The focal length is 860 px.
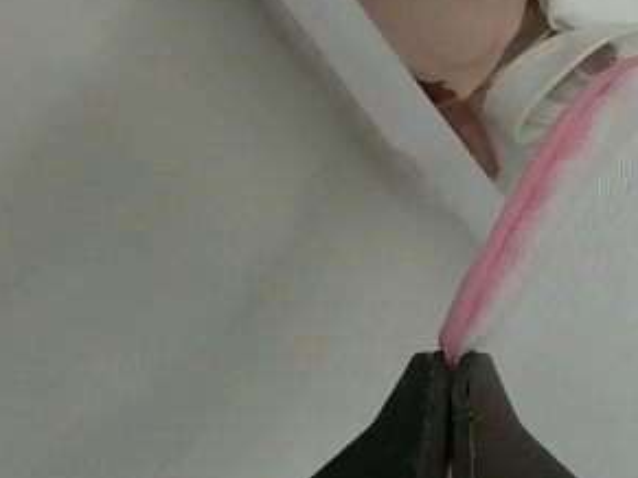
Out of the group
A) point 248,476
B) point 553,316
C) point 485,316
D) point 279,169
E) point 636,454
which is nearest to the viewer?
point 485,316

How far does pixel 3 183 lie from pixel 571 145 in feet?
0.66

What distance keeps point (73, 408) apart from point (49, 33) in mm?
128

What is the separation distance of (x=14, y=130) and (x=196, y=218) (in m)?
0.07

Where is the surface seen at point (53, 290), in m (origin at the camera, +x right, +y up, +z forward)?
(-0.086, -0.017, 0.295)

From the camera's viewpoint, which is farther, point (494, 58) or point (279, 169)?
point (279, 169)

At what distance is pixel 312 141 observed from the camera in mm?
332

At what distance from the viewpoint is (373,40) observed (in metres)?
0.23

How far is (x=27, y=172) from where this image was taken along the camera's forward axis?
0.30 meters

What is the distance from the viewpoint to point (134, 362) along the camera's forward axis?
0.977ft

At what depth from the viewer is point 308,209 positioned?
1.071ft

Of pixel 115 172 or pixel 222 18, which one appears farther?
pixel 222 18

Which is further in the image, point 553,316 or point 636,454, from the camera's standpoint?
point 636,454

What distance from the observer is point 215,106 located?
32.4 centimetres

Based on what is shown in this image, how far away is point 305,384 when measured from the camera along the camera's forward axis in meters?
0.31

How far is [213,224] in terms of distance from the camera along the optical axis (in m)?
0.32

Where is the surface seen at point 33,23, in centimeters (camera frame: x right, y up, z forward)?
(-9.6, 7.3, 31.0)

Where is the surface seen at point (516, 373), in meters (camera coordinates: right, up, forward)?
(0.039, -0.027, 0.166)

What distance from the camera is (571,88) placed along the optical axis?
0.29m

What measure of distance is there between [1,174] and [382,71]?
0.14 metres

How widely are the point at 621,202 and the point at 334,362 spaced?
0.17 metres

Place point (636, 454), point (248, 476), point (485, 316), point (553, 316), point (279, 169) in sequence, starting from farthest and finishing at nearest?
point (279, 169) → point (248, 476) → point (636, 454) → point (553, 316) → point (485, 316)

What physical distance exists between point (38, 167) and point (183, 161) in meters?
0.05
